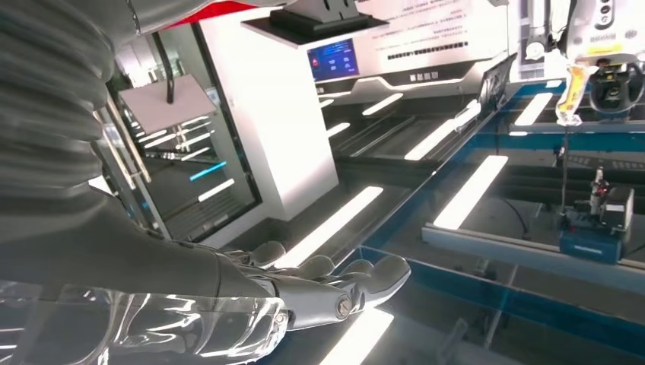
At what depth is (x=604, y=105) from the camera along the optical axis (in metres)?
1.708
